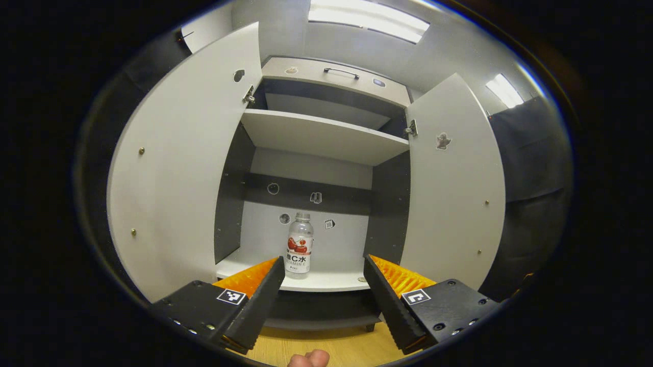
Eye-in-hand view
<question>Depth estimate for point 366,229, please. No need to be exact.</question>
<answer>61 cm</answer>
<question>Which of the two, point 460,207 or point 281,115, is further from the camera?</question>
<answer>point 281,115</answer>
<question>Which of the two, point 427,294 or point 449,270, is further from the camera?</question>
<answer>point 449,270</answer>
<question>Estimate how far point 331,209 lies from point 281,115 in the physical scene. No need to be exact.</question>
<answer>39 cm</answer>
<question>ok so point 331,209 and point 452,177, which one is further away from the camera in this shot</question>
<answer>point 331,209</answer>
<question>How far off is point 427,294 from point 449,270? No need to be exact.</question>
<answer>24 cm</answer>
